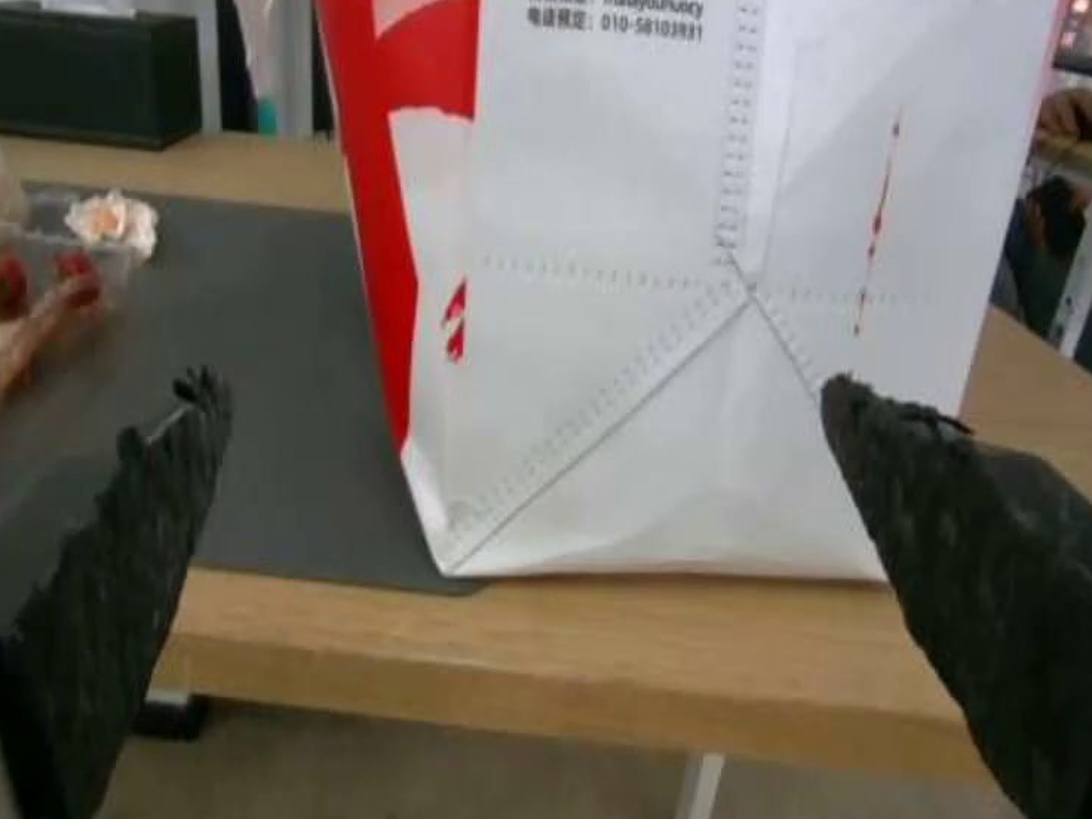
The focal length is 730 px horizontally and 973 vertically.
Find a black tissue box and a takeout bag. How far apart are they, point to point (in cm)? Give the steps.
Black tissue box: at (79, 71), depth ≈ 74.9 cm
Takeout bag: at (711, 238), depth ≈ 24.6 cm
Difference in the image plane ≈ 53.1 cm
Depth difference = 74.9 − 24.6 = 50.3 cm
Total distance = √(difference in the image plane² + depth difference²) = √(53.1² + 50.3²) = 73.1 cm
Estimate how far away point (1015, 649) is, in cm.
8.3
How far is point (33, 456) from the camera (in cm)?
32.4
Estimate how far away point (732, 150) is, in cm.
23.8
